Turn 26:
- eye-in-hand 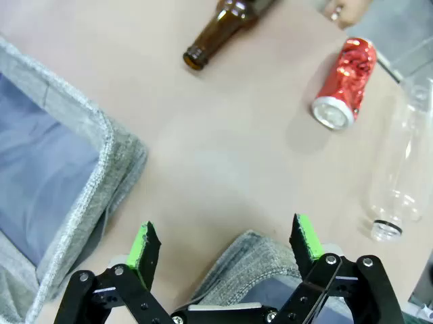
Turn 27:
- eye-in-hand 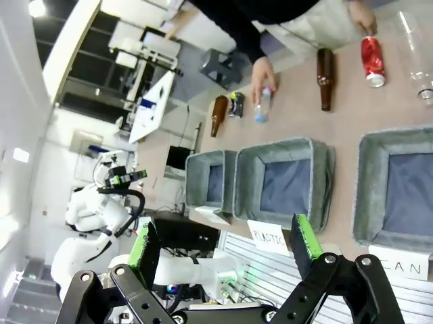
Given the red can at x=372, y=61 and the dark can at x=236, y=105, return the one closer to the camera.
The red can, I think.
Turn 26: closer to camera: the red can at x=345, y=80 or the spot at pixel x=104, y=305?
Pretty sure it's the spot at pixel x=104, y=305.
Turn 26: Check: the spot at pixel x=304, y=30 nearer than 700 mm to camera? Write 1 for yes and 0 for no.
1
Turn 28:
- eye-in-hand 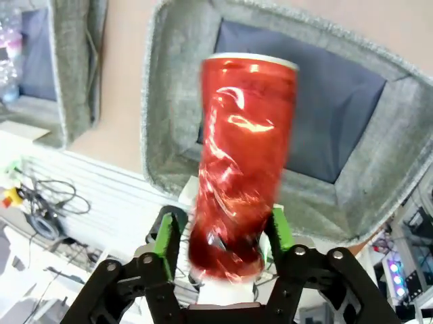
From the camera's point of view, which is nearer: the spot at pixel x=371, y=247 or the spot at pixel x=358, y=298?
That's the spot at pixel x=358, y=298.
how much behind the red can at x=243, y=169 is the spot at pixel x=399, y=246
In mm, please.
969 mm more distance.
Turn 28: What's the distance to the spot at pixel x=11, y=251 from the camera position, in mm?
The spot at pixel x=11, y=251 sits about 821 mm away.
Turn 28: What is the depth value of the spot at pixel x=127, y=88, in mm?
I'd estimate 312 mm.
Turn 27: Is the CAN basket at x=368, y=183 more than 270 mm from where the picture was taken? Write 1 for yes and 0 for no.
1
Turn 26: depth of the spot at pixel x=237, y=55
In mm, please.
That's 271 mm.
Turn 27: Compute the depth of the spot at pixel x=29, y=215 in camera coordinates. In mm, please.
It's about 4052 mm away.
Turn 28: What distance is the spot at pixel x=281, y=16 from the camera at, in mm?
Somewhere near 203 mm.
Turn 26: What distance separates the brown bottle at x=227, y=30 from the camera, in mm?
Looks like 234 mm.
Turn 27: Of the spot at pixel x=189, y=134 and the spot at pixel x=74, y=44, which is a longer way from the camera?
The more distant is the spot at pixel x=74, y=44.
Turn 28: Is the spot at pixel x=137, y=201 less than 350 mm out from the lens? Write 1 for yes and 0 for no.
0
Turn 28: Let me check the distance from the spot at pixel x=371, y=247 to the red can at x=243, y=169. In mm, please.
Just about 1768 mm.
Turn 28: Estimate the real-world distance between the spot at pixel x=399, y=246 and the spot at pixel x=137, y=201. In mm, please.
About 1397 mm apart.
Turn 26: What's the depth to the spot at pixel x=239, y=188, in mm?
The depth is 256 mm.
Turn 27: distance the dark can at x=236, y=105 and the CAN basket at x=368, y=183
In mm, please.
About 635 mm apart.
